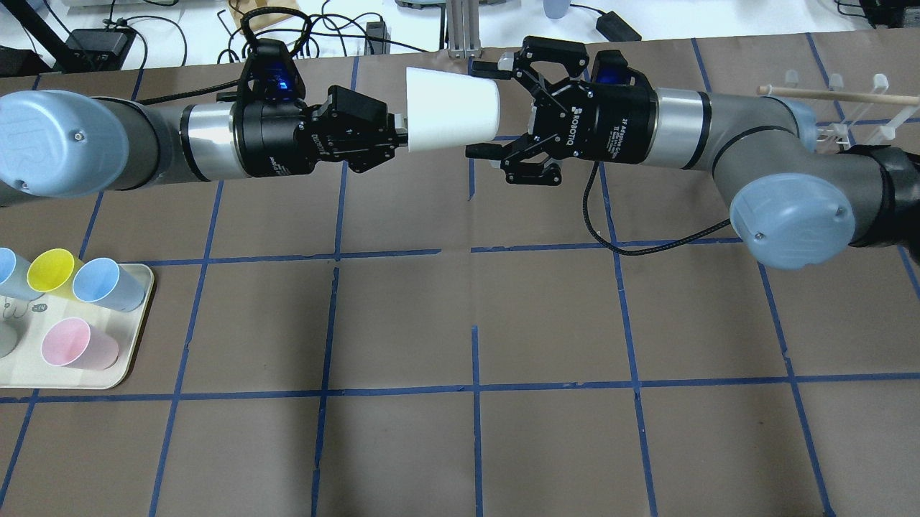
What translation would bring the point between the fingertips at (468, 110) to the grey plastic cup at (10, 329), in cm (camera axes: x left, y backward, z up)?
77.3, -35.1, -26.9
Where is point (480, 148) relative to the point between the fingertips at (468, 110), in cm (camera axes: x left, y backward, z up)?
-1.2, -2.7, -3.1
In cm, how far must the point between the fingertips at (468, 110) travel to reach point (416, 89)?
7.4
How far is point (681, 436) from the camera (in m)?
0.742
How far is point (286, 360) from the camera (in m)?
0.826
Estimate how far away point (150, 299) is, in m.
0.870
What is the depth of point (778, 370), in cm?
77.2
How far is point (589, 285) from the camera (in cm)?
84.5
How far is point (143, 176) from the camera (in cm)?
43.5
